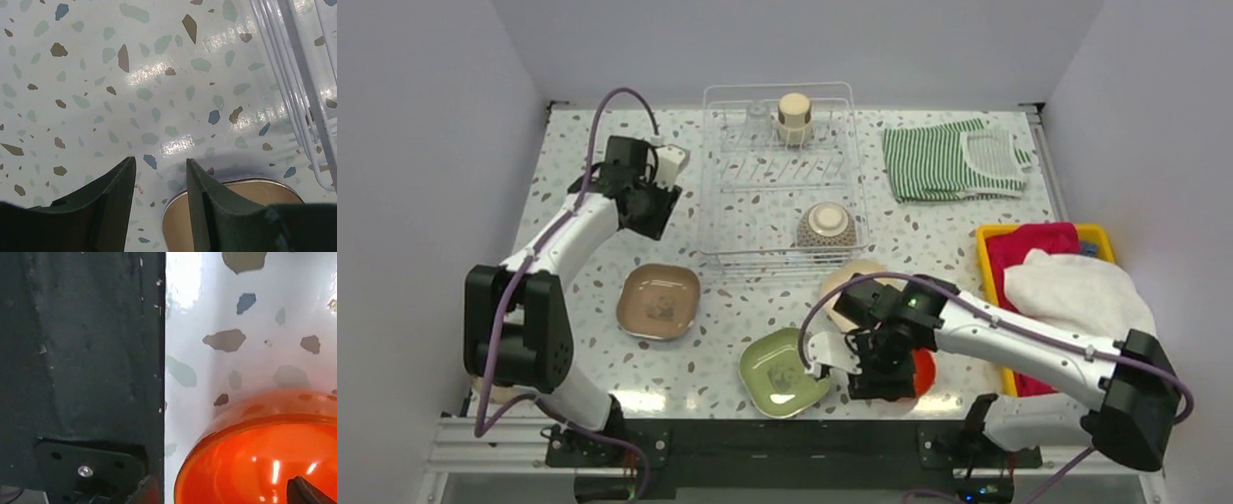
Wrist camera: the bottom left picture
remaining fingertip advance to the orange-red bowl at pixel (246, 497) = 0.035 m.
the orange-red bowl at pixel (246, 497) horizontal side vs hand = Right.
